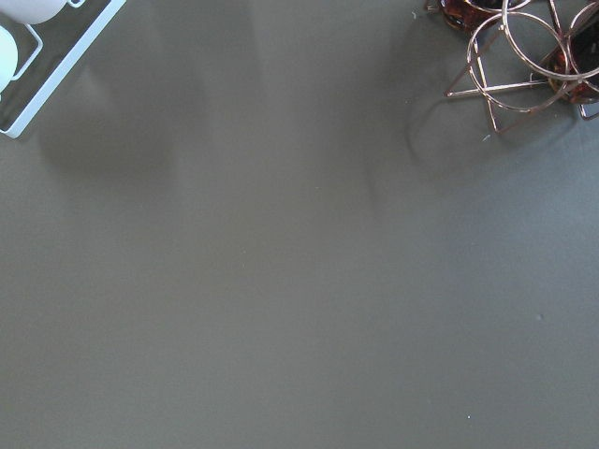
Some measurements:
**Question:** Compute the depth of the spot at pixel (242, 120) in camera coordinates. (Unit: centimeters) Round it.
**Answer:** 39 cm, roughly.

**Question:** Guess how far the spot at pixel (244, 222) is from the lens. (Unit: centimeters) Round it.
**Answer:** It's roughly 38 cm from the lens.

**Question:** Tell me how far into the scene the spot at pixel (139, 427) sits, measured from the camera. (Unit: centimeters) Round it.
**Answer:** Around 35 cm.

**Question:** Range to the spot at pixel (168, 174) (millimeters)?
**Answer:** Depth: 383 mm.

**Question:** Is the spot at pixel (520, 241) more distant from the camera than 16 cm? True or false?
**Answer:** true

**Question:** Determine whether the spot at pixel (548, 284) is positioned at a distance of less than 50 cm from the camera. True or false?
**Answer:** true

